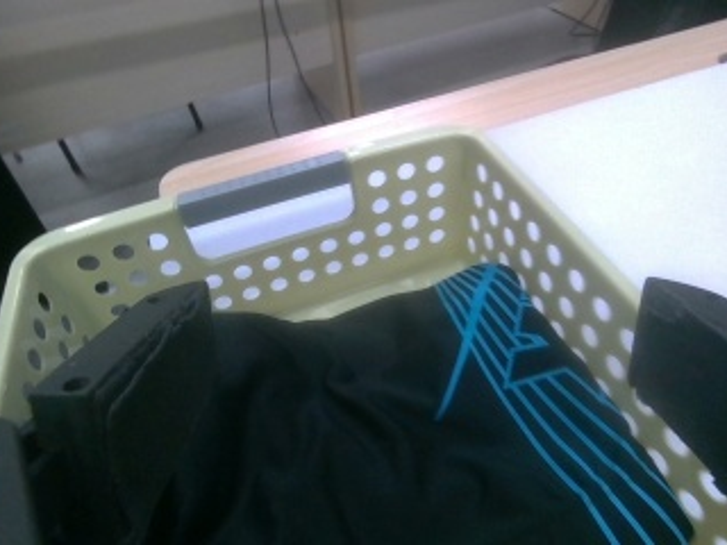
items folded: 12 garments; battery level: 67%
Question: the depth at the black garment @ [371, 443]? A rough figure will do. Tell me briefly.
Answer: About 190 millimetres.

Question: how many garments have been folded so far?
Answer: 12 garments

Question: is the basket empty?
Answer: no, there's a dark piece of fabric in it.

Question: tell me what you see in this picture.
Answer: a pale green plastic basket with a grey handle sits on a table, holding a black piece of fabric with blue lines on it, with dark gripper fingers at the edges.

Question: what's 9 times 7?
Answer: it's 63

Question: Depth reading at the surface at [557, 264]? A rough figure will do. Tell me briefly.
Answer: Looks like 192 millimetres.

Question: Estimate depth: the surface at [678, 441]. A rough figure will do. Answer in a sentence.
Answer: I'd say 153 millimetres.

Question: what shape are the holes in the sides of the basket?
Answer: the holes are round.

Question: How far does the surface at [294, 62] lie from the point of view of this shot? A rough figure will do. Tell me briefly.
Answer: Roughly 1337 millimetres.

